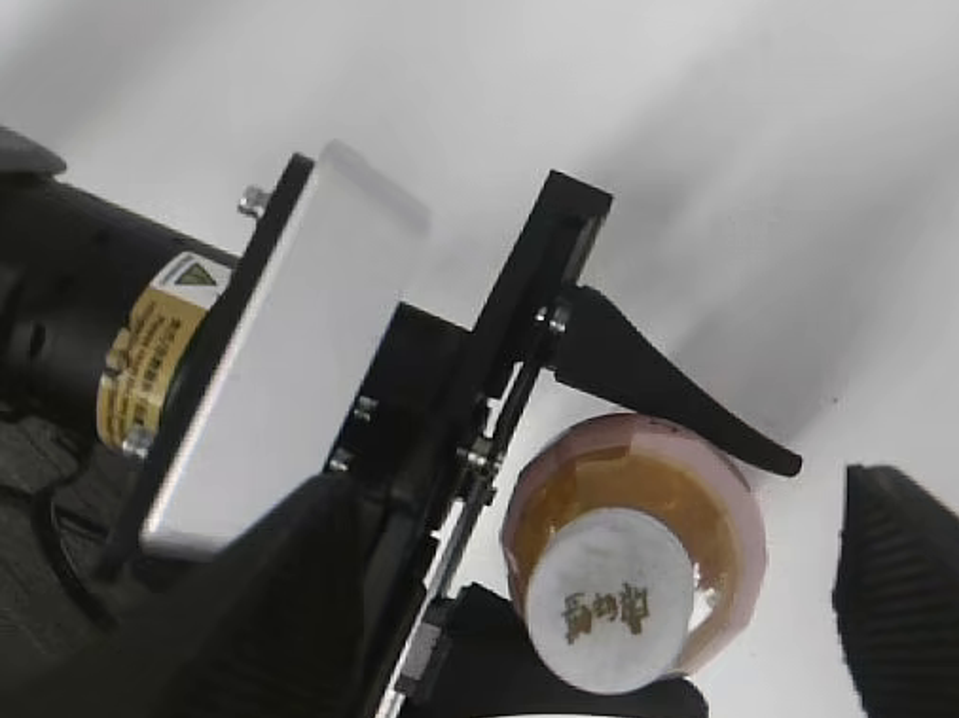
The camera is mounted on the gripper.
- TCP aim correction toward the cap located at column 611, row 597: 0 centimetres to the right, 3 centimetres down
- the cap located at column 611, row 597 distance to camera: 16 centimetres
